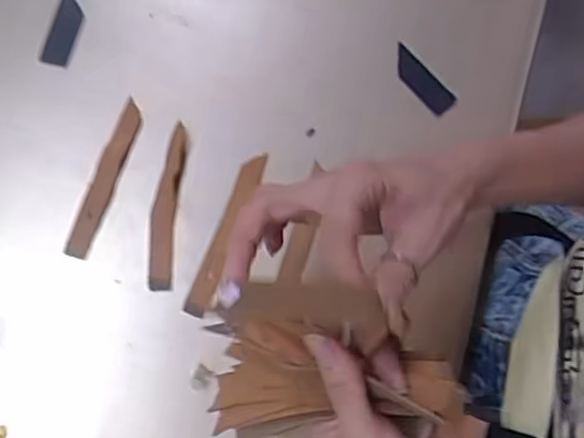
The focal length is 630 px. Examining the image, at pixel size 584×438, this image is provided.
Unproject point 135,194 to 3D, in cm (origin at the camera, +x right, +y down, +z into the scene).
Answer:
(-11.2, -1.7, 44.8)

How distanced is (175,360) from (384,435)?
6.85 inches

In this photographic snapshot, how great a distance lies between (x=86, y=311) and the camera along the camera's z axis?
1.415ft

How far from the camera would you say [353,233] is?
0.294 meters

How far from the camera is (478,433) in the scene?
320mm

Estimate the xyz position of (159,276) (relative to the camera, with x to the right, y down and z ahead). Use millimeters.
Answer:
(-92, 40, 435)

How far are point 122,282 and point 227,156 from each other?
0.120 m

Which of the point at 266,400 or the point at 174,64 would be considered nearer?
the point at 266,400

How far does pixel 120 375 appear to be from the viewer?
0.422 m

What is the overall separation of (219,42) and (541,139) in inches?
10.22

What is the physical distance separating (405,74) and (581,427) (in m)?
0.296

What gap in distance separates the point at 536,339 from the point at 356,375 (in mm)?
234

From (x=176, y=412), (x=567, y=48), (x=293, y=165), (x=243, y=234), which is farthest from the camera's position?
(x=567, y=48)

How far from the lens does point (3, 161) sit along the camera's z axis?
453mm

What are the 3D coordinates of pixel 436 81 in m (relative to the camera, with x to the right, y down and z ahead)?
(0.116, -0.111, 0.502)

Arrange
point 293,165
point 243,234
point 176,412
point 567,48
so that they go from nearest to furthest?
point 243,234, point 176,412, point 293,165, point 567,48

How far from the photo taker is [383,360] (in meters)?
0.314

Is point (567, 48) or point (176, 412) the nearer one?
point (176, 412)

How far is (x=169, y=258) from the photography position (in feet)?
1.434

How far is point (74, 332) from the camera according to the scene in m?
0.429

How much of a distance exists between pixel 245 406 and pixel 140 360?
11.6 centimetres

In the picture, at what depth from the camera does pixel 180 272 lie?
44.0cm

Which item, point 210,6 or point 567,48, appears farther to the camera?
point 567,48
